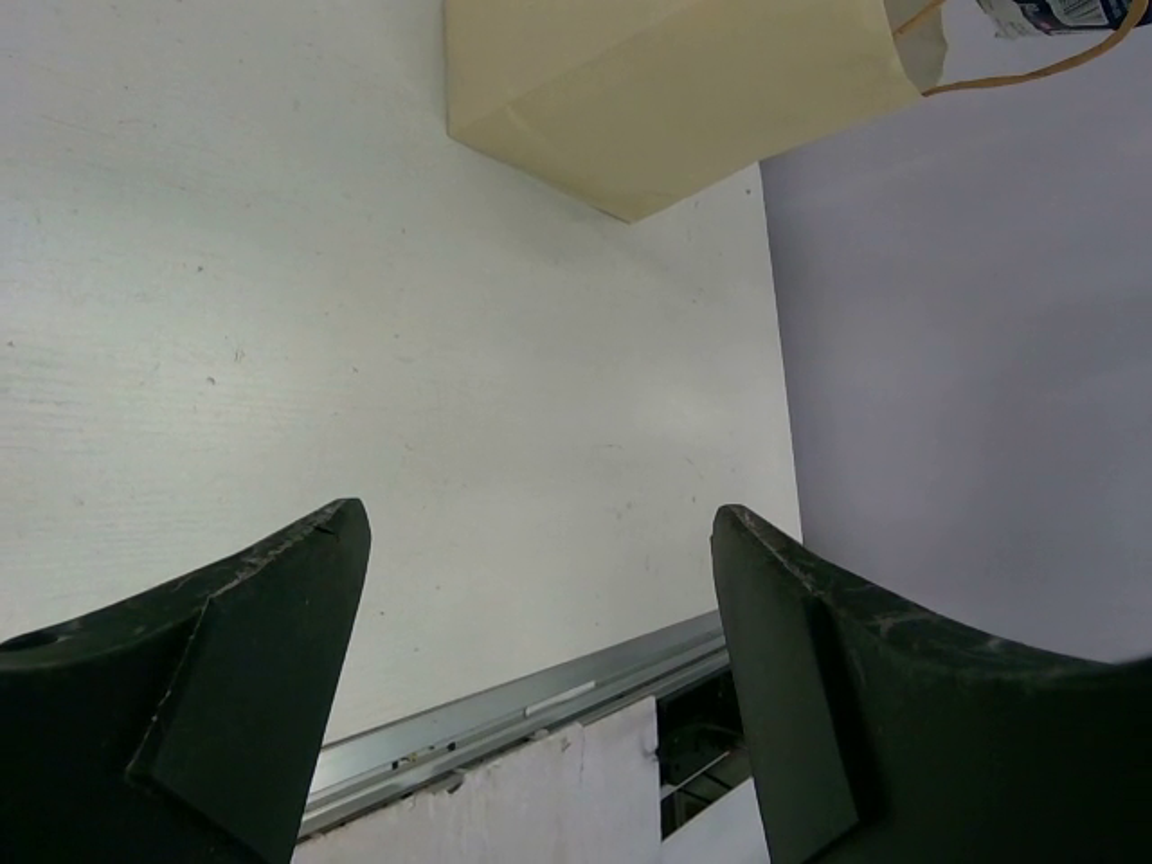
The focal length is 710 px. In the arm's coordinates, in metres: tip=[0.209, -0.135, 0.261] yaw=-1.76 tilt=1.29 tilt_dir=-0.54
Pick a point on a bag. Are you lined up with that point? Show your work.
Bag: pixel (630, 103)
Spot straight below the gripper: (121, 561)
Gap right in the picture ~ 0.205 m
Gap up in the picture ~ 0.288 m
Picture right, in the arm's axes = (cos(yaw), sin(yaw)) = (cos(-1.76), sin(-1.76)) = (-0.188, -0.982)
Picture up, in the arm's axes = (-sin(yaw), cos(yaw)) = (0.982, -0.188)
Move = gap right * picture right + gap up * picture up = 0.205 * (-0.188, -0.982) + 0.288 * (0.982, -0.188) = (0.244, -0.255) m
Target = tip + move = (0.209, -0.135) + (0.244, -0.255) = (0.453, -0.390) m
Length of the move = sqrt(0.244**2 + (-0.255)**2) = 0.353 m
Lined up (within 0.02 m)? 0.353 >= 0.02, so no
